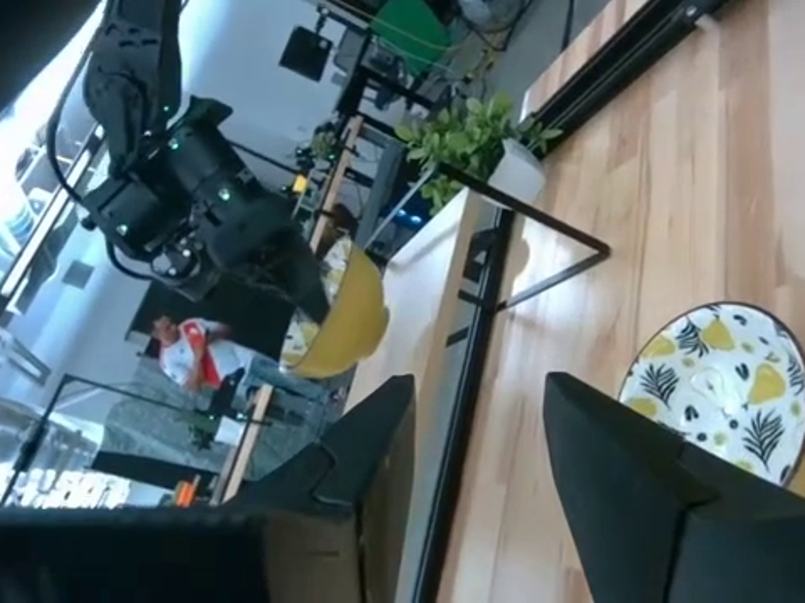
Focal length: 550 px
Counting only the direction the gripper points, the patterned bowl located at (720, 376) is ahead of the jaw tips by 19.4 centimetres.
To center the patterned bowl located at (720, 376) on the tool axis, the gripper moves 16.0 centimetres to the right and 9.4 centimetres down.
